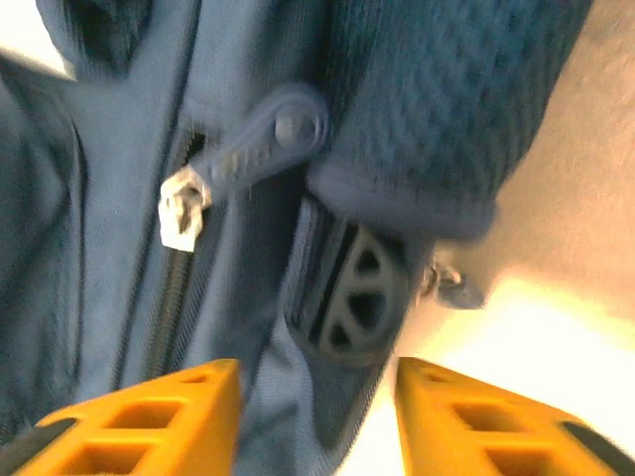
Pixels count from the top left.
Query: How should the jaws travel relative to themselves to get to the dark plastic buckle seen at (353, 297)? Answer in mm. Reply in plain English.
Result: Travel 8 millimetres to the right, 22 millimetres up and 2 millimetres forward.
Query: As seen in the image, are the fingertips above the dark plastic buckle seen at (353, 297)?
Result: No.
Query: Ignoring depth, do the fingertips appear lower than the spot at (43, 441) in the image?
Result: No.
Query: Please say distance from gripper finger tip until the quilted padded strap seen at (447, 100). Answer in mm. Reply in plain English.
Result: approx 67 millimetres
